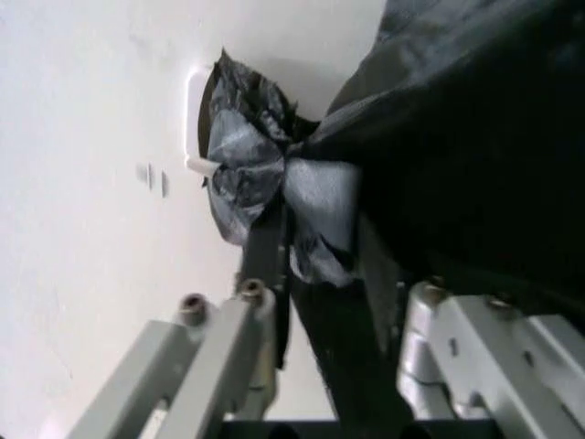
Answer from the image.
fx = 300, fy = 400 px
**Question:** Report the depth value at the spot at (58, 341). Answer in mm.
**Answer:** Looks like 403mm.

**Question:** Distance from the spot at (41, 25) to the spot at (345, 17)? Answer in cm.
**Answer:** Around 21.6cm.

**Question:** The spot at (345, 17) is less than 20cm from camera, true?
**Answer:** Yes

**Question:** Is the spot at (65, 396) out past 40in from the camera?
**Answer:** No

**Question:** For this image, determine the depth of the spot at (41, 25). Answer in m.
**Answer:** The depth is 0.209m.

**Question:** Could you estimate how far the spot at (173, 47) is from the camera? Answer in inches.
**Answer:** The camera is 7.1in from the spot at (173, 47).

